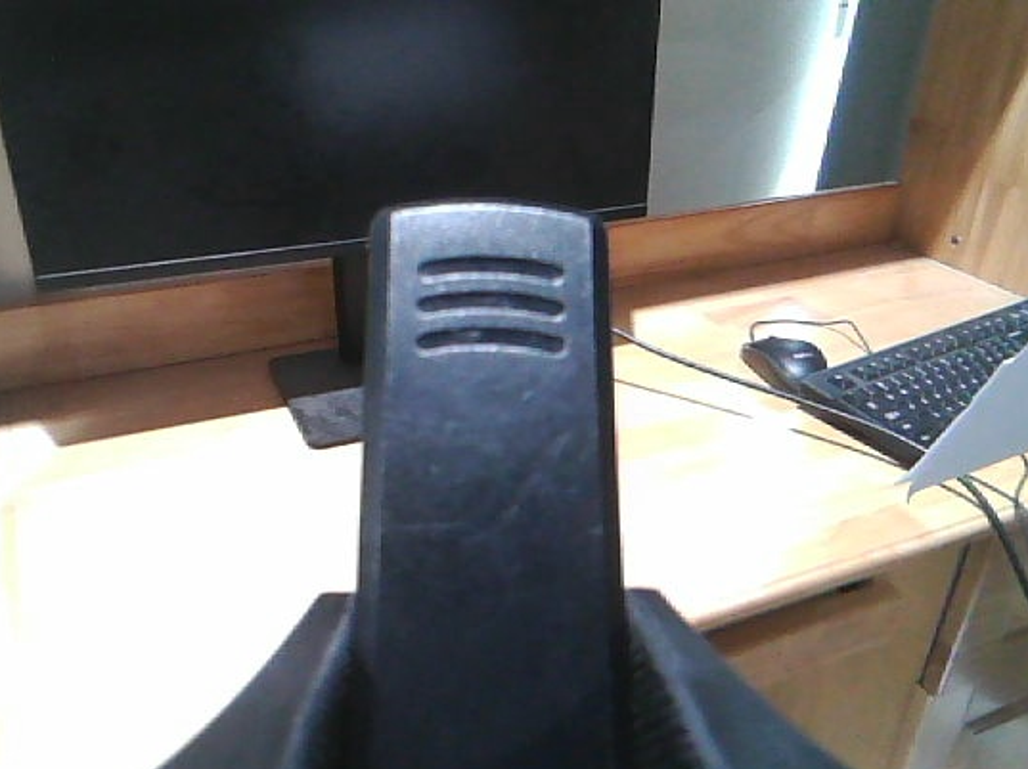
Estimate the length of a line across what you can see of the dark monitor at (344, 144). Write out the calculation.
Physical span ≈ 52.0 cm
Edges: (6, 144), (649, 144)
Apparent span = 649 − 6 = 643 px
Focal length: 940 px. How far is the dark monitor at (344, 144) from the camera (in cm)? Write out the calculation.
Distance from the camera = focal length × physical span / apparent span = 940 × 52.0 / 643 = 76.0 cm
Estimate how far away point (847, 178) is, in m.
1.80
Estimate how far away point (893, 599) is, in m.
0.74
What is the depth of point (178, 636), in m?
0.60
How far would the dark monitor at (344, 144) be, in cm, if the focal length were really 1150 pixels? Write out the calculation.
Distance from the camera = focal length × physical span / apparent span = 1150 × 52.0 / 643 = 93.0 cm
